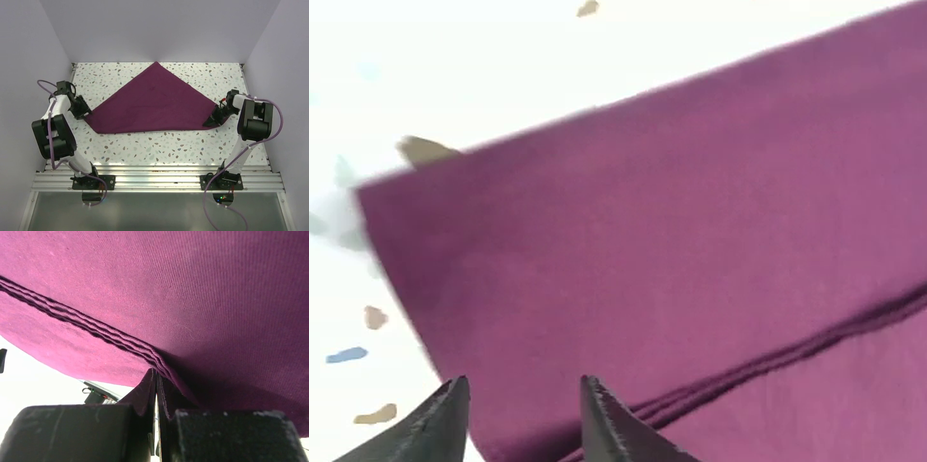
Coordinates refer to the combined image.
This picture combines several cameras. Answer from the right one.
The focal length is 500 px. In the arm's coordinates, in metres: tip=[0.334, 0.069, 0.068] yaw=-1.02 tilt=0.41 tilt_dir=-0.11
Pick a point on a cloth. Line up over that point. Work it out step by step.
Cloth: pixel (709, 220)
Spot straight below the gripper: (494, 293)
Error right in the image ≈ 0.090 m
Error up in the image ≈ 0.022 m
Image right, in the arm's axes = (cos(yaw), sin(yaw)) = (cos(-1.02), sin(-1.02)) = (0.523, -0.852)
Image up, in the arm's axes = (-sin(yaw), cos(yaw)) = (0.852, 0.523)
Move = error right * image right + error up * image up = 0.090 * (0.523, -0.852) + 0.022 * (0.852, 0.523) = (0.066, -0.065) m
New position = tip + move = (0.334, 0.069) + (0.066, -0.065) = (0.400, 0.004) m
Distance to move = sqrt(0.066^2 + (-0.065)^2) = 0.093 m
Already lined up (within 0.02 m)? 0.093 >= 0.02, so no
